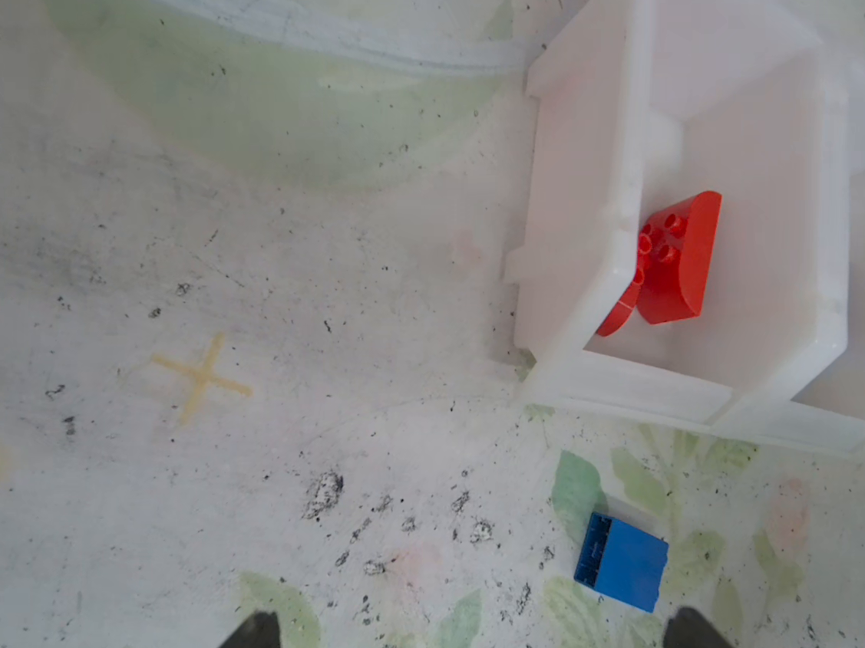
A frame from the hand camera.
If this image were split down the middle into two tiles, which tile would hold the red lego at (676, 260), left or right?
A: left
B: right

B: right

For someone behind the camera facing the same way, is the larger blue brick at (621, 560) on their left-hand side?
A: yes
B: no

B: no

